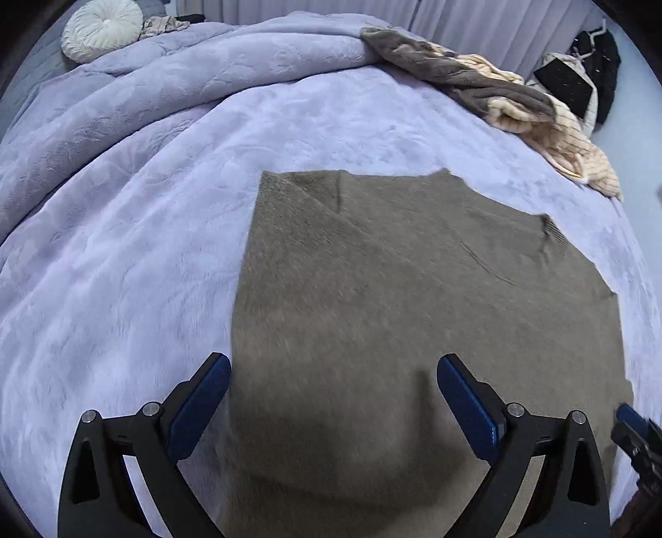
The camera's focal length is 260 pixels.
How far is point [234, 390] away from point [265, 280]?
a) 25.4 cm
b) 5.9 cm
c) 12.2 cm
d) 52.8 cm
b
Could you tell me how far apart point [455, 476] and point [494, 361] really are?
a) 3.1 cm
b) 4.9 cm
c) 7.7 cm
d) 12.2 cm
c
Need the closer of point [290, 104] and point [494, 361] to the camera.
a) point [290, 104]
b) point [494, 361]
b
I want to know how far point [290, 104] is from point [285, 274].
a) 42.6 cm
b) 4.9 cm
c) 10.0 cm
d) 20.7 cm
d
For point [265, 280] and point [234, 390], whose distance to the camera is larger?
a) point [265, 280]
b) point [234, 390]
a
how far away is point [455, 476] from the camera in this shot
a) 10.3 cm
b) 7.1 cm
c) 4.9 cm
a
